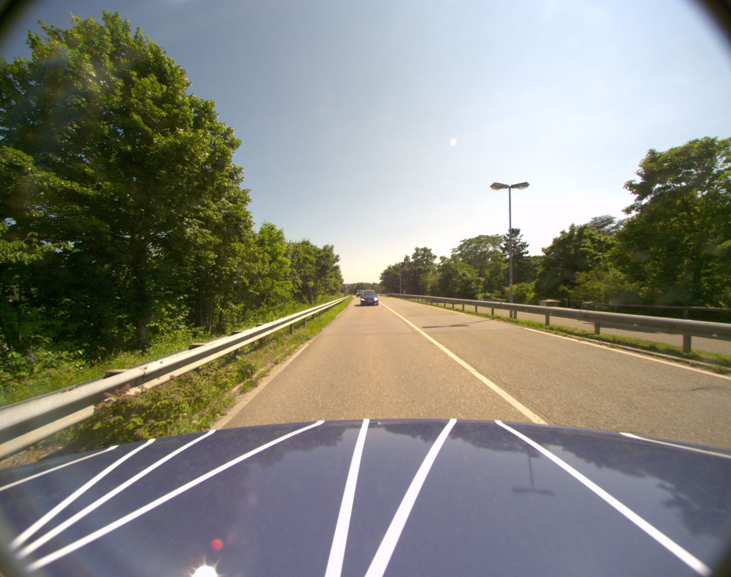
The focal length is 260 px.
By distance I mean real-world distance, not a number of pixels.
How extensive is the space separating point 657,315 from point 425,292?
1671 inches

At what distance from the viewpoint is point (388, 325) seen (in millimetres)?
12721

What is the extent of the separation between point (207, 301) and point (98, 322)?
4303 millimetres

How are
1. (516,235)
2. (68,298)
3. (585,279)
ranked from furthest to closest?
(516,235) > (585,279) > (68,298)

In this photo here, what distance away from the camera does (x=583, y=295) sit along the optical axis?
16.2 m

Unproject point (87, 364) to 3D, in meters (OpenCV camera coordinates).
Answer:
(-8.31, 2.17, 7.65)

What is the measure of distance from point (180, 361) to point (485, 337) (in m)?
8.78

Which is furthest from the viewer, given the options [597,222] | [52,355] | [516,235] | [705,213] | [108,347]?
[516,235]

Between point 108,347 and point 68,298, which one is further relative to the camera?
point 108,347

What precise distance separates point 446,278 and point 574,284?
15667 mm

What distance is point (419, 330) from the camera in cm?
1102

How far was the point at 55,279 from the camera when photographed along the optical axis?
5.83 m

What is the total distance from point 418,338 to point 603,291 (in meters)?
12.8

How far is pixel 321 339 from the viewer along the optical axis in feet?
28.9

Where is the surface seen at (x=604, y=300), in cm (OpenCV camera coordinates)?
(1196, 48, 1292)

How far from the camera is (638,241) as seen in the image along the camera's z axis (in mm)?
12294

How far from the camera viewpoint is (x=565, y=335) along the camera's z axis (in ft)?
31.0

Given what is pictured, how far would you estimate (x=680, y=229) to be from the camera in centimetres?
1241

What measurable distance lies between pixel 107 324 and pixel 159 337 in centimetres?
254

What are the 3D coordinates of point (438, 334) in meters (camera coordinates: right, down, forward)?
(2.79, 1.67, 9.96)

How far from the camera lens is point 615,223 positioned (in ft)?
201

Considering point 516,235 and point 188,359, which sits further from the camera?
point 516,235

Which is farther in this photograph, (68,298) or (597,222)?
(597,222)
